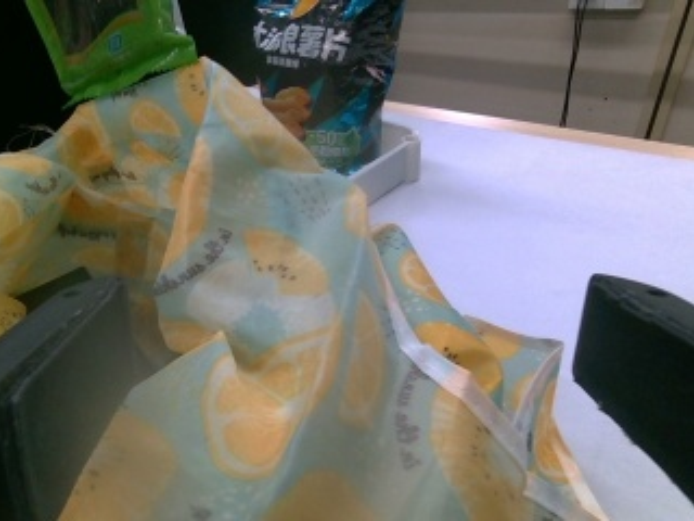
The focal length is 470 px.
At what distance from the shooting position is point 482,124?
1.674 ft

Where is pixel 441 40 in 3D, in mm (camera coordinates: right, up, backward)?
(301, 709, -1537)

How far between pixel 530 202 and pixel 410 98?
143.3 centimetres

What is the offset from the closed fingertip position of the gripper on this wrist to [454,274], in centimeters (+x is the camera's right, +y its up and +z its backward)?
(6.9, -0.3, -19.9)

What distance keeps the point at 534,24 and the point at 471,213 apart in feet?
4.134

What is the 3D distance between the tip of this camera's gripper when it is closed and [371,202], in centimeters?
28.5

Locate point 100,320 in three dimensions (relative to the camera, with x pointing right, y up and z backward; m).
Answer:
(-0.041, -0.010, -0.075)

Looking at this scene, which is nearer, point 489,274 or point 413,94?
point 489,274

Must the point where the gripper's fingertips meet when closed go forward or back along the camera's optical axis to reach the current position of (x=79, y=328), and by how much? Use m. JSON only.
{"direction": "back", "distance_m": 0.044}

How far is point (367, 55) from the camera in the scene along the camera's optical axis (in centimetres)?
37.0

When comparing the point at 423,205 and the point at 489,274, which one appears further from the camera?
the point at 423,205

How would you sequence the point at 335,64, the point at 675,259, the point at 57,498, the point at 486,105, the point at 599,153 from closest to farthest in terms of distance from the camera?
1. the point at 57,498
2. the point at 675,259
3. the point at 335,64
4. the point at 599,153
5. the point at 486,105

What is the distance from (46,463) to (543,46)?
1589 millimetres

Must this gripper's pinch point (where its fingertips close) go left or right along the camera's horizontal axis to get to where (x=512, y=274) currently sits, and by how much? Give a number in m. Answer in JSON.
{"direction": "right", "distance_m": 0.104}

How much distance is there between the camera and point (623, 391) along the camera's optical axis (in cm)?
8.5

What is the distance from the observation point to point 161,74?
0.215 metres

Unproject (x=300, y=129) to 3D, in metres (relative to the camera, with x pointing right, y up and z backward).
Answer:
(-0.039, 0.108, -0.386)

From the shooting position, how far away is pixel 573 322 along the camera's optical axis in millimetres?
270

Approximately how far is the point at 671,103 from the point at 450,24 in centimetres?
65.9

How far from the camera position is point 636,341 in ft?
0.269

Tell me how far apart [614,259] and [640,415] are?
261 mm

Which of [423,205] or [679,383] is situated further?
[423,205]

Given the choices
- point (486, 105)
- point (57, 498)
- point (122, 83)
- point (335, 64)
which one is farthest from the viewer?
point (486, 105)

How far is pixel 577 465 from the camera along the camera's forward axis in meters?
0.204

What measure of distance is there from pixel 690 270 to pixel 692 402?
0.899 feet

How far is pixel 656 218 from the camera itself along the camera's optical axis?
345 millimetres

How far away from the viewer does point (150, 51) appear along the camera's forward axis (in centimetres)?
21.2
